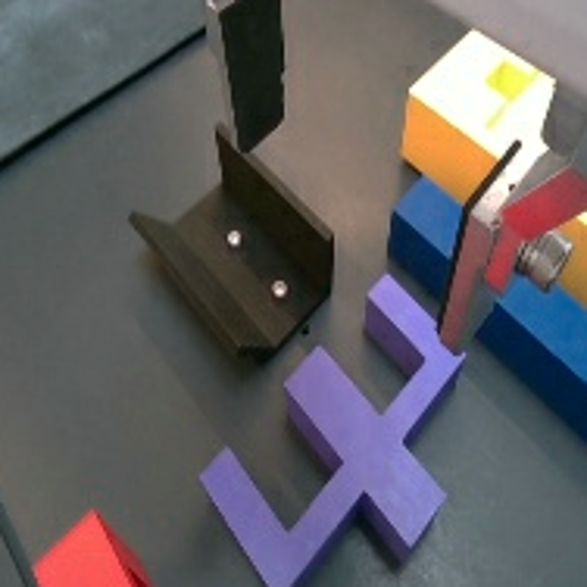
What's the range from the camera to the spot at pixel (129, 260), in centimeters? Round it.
It's about 38 centimeters away.
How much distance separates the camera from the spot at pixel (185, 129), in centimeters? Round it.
Roughly 44 centimeters from the viewpoint.
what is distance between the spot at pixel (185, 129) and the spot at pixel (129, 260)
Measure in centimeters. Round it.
Estimated: 12 centimeters.
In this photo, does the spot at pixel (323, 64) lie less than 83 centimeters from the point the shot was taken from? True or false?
true
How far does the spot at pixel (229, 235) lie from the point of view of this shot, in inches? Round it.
About 14 inches from the camera.
